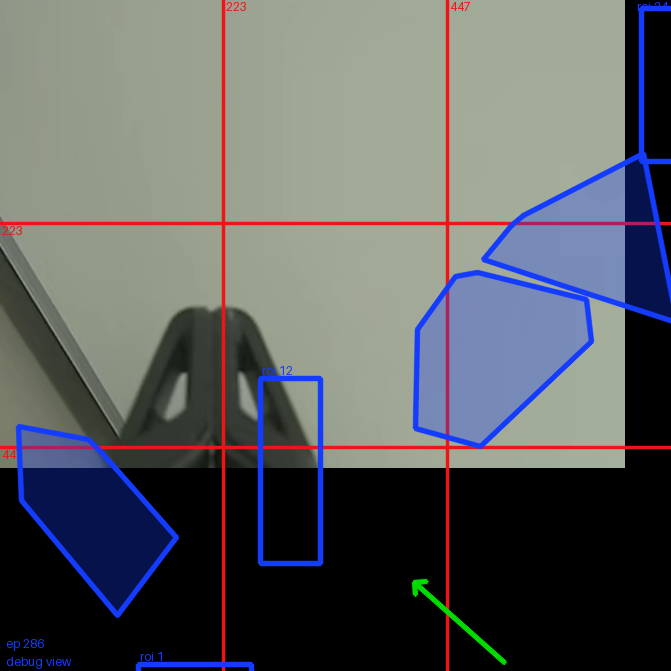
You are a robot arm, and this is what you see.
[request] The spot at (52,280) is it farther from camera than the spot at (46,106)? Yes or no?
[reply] Yes.
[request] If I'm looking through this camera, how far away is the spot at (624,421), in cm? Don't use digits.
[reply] Seventy-nine centimetres.
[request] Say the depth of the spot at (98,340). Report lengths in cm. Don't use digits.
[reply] Seventy-six centimetres.
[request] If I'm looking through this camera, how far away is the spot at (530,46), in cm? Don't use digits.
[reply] Fifty-eight centimetres.
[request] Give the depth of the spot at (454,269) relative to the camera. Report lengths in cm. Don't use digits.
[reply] Sixty-nine centimetres.
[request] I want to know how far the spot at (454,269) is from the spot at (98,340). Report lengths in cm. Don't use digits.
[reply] Thirty-nine centimetres.
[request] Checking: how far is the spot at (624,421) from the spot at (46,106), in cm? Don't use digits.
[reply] Sixty-eight centimetres.
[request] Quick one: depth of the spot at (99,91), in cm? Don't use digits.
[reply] Sixty centimetres.
